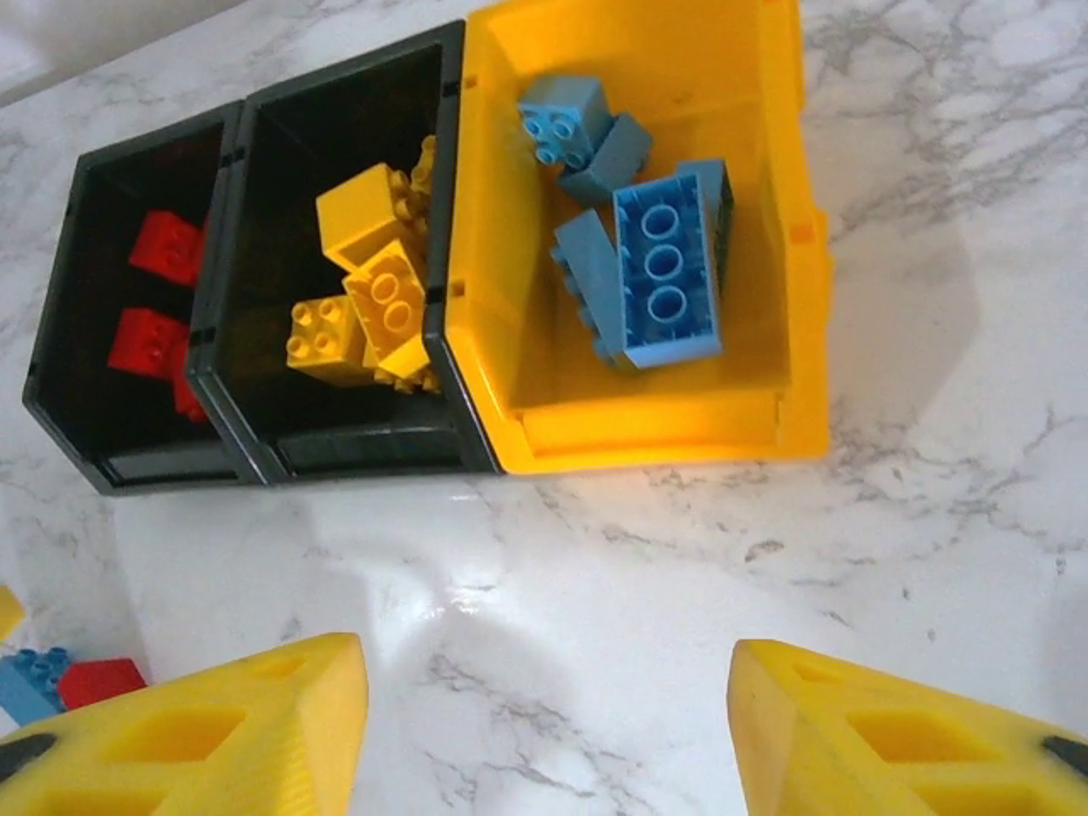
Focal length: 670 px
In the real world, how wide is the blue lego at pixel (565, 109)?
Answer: 1.4 inches
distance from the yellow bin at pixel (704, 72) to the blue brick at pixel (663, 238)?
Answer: 3.8 inches
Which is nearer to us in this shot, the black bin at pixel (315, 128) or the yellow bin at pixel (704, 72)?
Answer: the yellow bin
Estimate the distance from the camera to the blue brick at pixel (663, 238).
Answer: 9.2 inches
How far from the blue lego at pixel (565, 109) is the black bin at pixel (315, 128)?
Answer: 5.1 inches
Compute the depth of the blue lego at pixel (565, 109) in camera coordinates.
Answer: 10.6 inches
